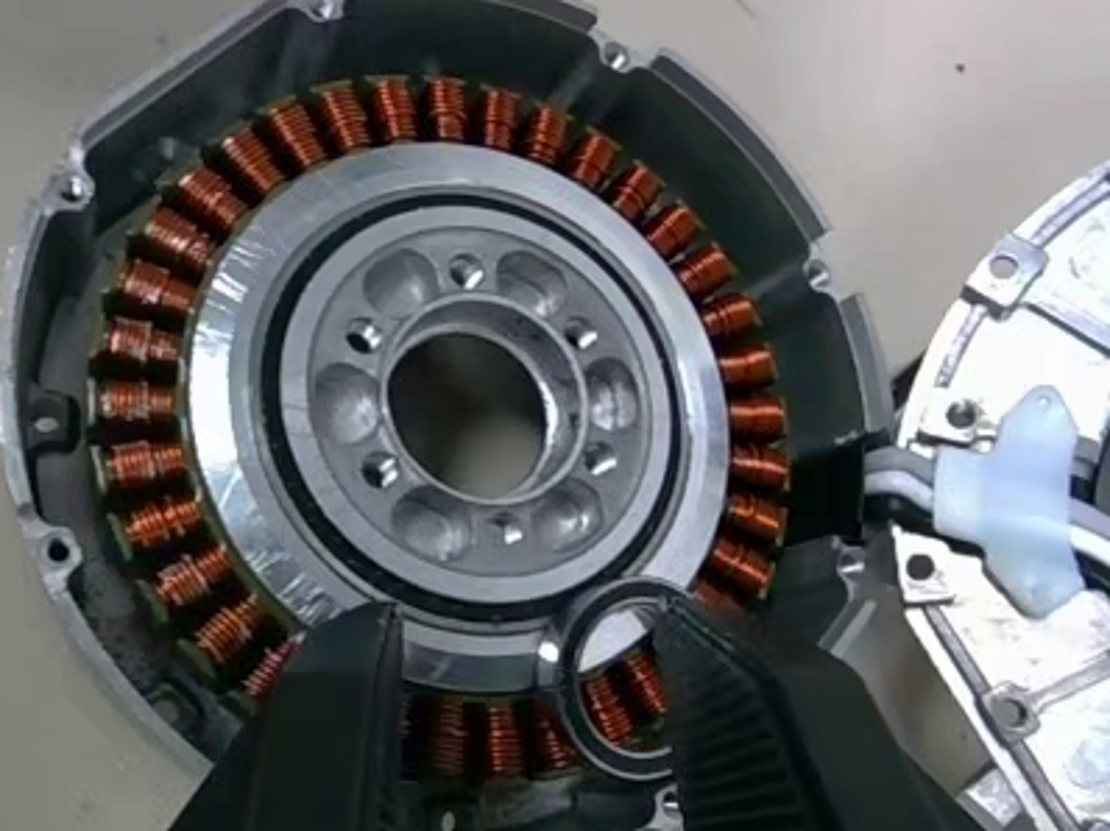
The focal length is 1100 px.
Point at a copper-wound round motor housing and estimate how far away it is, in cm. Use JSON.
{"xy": [408, 182], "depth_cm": 11.7}
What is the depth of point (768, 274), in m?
0.126
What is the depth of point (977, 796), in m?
0.117
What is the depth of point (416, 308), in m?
0.117
